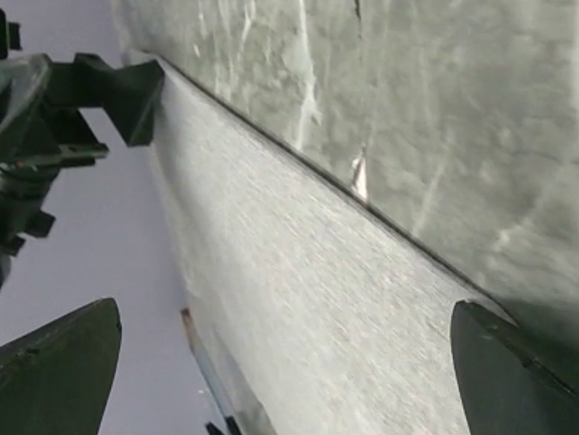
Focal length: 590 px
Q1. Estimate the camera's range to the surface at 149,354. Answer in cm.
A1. 84.0 centimetres

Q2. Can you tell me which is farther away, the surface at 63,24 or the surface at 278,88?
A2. the surface at 63,24

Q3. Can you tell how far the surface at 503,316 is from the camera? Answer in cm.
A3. 13.6 centimetres

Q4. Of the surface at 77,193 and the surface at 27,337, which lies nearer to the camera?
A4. the surface at 27,337

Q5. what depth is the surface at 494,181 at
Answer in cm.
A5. 12.5 centimetres

